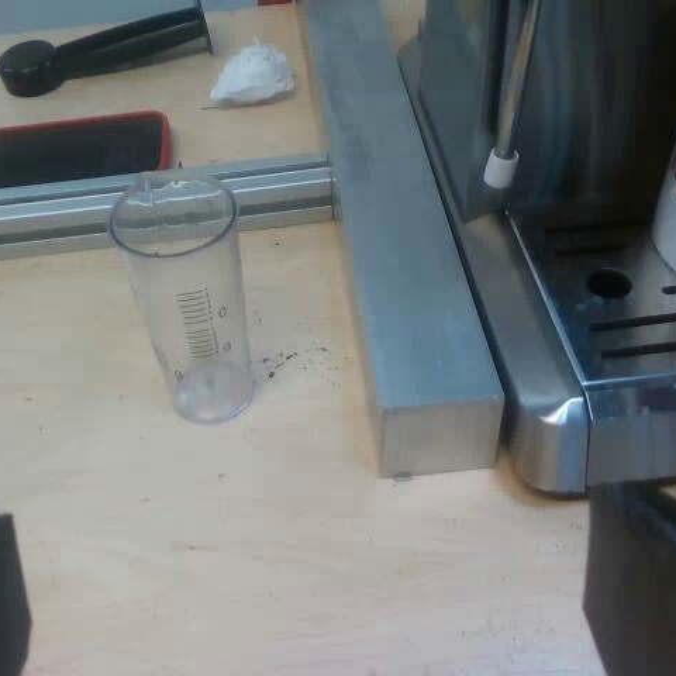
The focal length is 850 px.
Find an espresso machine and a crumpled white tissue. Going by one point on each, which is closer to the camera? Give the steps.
Espresso machine: at (579, 99), depth ≈ 37.1 cm
Crumpled white tissue: at (254, 72), depth ≈ 57.8 cm
Compare the depths: 37.1 < 57.8
Closer: espresso machine
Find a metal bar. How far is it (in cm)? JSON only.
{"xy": [397, 240], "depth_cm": 41.1}
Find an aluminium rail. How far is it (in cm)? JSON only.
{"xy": [24, 211], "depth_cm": 49.0}
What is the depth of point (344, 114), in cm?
48.7
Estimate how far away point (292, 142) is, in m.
0.554
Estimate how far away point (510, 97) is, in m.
0.361
